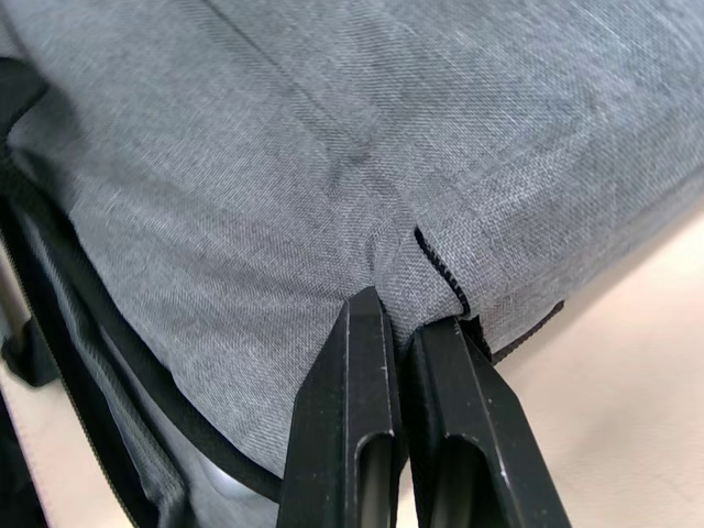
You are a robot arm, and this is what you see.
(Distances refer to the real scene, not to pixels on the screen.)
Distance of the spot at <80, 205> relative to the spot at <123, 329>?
42 mm
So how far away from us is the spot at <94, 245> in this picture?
131 mm
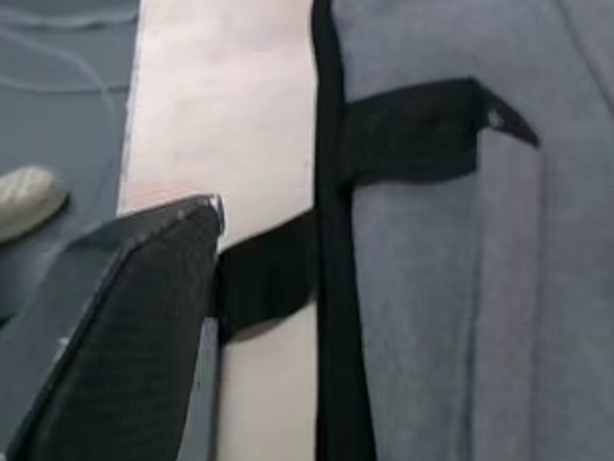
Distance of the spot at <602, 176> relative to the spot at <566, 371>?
67 mm
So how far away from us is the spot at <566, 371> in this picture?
194 mm
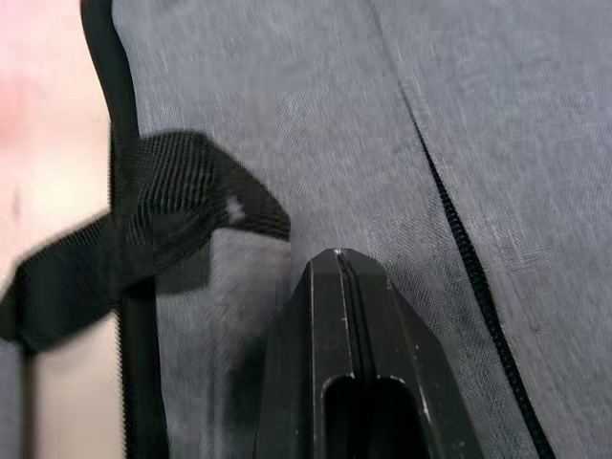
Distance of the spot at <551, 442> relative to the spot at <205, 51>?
140 mm
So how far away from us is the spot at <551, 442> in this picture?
80 mm
